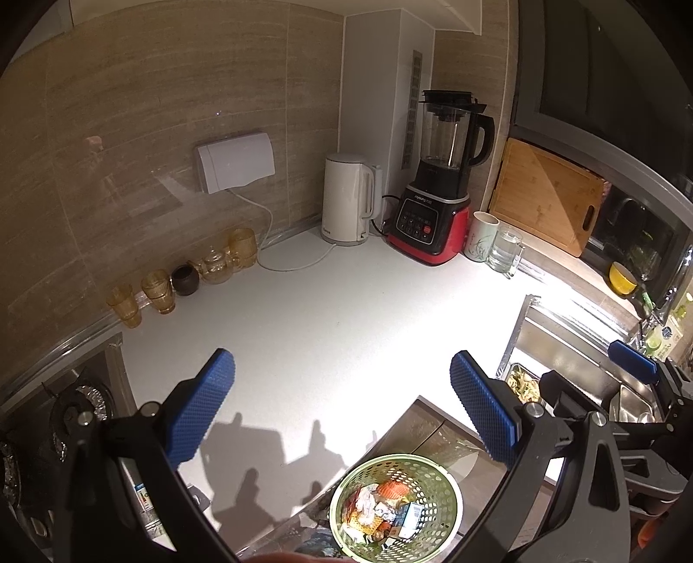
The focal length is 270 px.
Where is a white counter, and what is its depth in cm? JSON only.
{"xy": [346, 312], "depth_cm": 58.6}
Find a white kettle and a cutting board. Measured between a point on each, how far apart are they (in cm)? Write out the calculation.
White kettle: at (348, 199), depth ≈ 71.5 cm
Cutting board: at (547, 195), depth ≈ 67.9 cm
Difference across the image ≈ 69.6 cm
Depth difference = 71.5 - 67.9 = 3.6 cm
Distance = √(difference across the image² + depth difference²) = √(69.6² + 3.6²) = 69.7 cm
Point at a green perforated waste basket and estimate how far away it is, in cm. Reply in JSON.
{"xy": [395, 507], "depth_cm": 55.5}
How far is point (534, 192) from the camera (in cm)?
70.9
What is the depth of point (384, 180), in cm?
75.7
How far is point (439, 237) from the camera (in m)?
0.689
